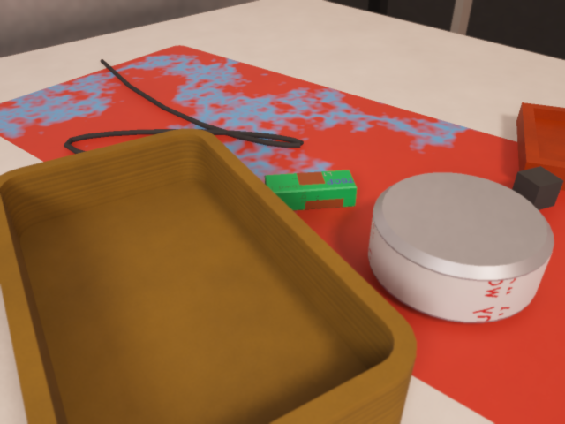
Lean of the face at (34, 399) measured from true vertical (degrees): 90
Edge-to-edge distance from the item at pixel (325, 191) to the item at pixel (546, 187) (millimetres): 100
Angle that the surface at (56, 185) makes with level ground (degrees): 90
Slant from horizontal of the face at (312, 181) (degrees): 0
